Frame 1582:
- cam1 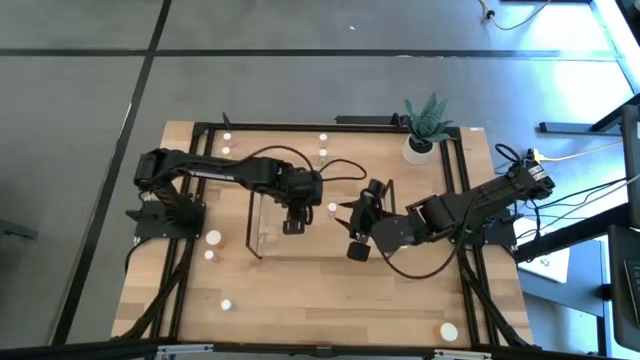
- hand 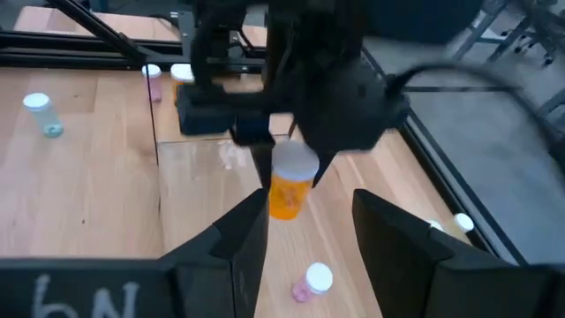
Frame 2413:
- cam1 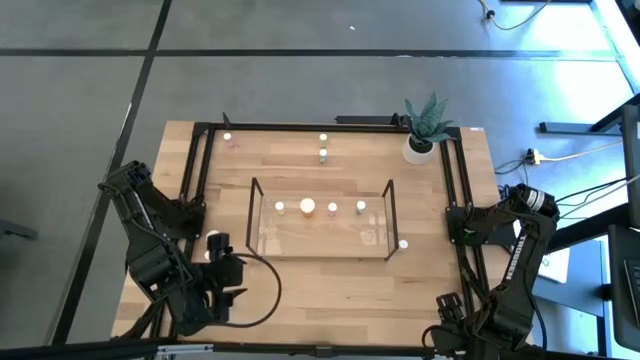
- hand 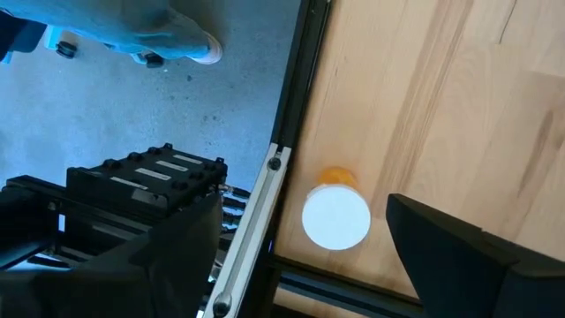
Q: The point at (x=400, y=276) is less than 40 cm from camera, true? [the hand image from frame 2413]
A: yes
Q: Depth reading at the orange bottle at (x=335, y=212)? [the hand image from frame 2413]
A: Around 19 cm.
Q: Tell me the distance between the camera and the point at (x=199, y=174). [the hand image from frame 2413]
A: Depth: 37 cm.
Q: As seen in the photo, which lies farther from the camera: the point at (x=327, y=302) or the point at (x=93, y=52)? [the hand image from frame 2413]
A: The point at (x=93, y=52).
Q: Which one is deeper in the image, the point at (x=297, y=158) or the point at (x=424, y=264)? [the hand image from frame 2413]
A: Probably the point at (x=297, y=158).
